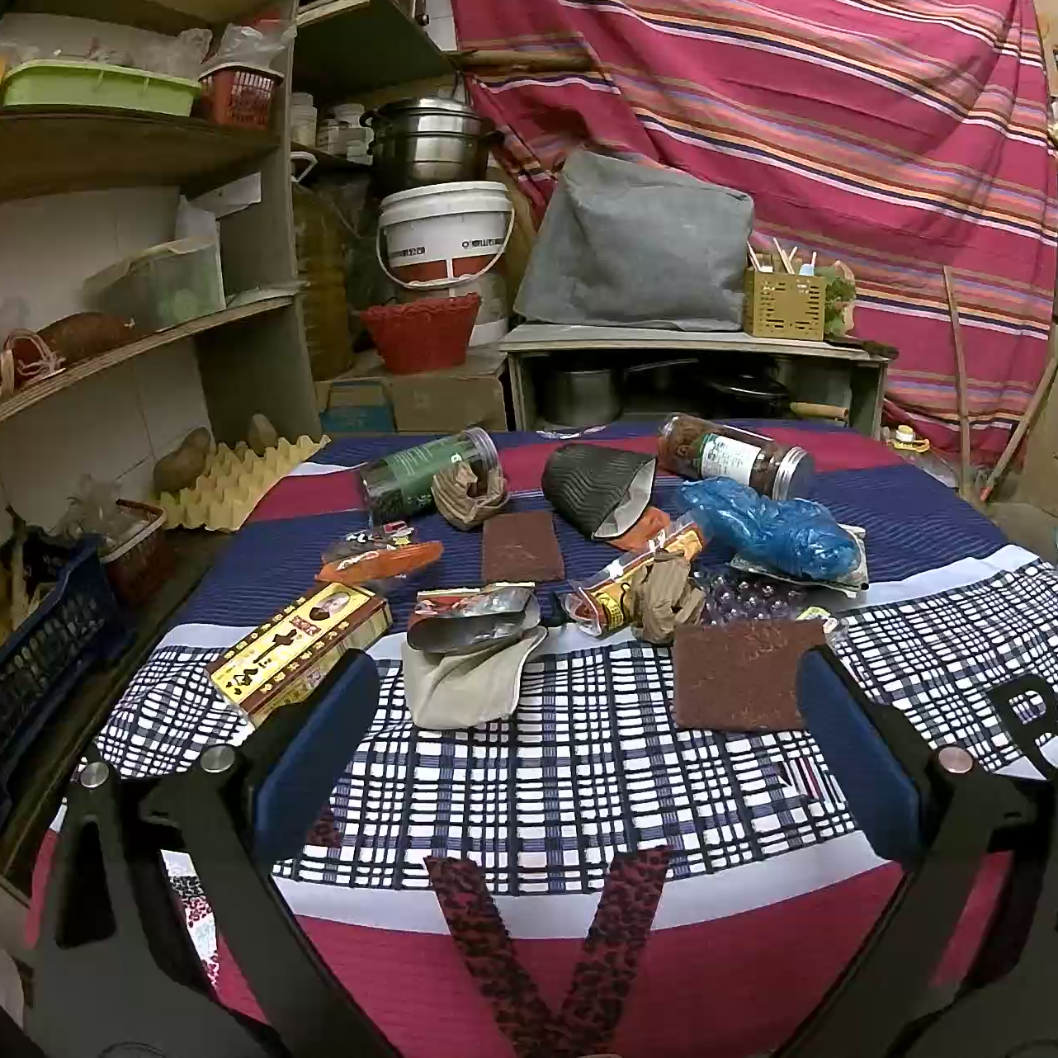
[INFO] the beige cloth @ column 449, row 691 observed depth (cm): 23.3
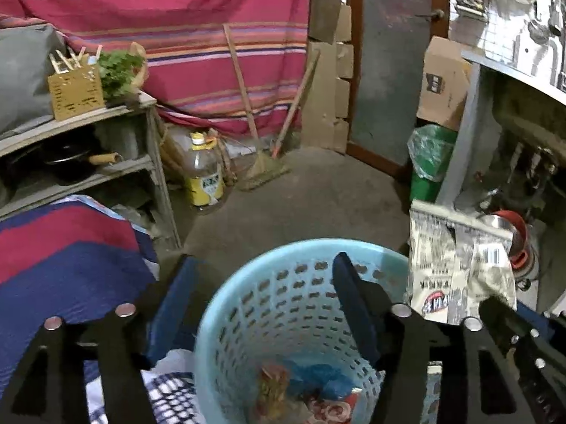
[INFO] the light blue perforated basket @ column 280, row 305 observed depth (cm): 28.8
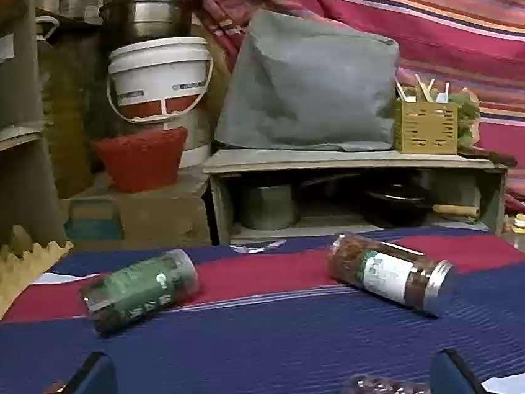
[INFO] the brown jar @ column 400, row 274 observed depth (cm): 37.5
